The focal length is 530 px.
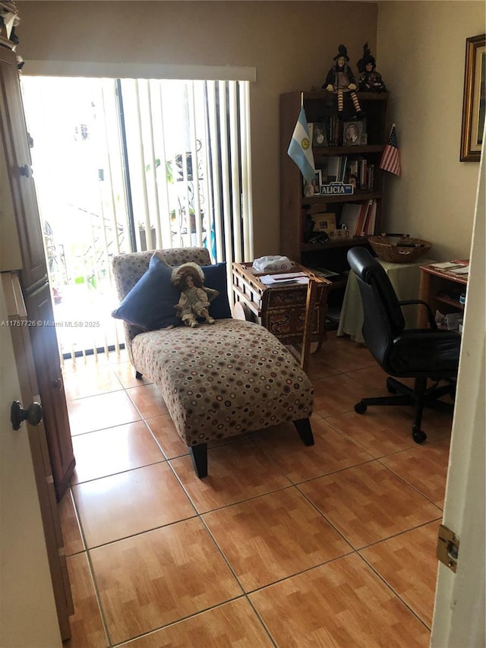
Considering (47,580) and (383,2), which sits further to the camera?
(383,2)

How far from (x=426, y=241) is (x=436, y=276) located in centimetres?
51

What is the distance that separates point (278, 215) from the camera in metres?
4.23

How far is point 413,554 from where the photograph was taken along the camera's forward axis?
2.01 m

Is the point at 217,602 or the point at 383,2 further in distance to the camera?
the point at 383,2

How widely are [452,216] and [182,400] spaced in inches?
95.4

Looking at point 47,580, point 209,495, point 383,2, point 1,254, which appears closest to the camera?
point 47,580

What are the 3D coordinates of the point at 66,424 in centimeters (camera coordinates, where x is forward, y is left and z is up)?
(249, 84, -47)

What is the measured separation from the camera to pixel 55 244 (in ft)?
12.0

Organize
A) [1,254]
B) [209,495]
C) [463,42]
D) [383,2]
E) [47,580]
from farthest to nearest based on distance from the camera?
[383,2] → [463,42] → [209,495] → [1,254] → [47,580]

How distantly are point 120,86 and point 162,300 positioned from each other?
4.98 feet

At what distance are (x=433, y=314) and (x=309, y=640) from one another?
221 centimetres

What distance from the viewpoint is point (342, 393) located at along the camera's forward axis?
334cm

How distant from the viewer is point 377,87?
13.0 ft

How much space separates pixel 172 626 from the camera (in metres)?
1.75

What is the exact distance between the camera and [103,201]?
12.1 ft

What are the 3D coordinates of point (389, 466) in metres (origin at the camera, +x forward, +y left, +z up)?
(2.56, -0.71, -0.69)

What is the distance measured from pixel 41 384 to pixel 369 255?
68.9 inches

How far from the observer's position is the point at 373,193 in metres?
4.17

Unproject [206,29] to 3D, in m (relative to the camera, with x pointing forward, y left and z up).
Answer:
(3.66, 0.25, 2.05)

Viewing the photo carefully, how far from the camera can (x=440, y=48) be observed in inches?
141

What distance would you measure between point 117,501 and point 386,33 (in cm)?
386
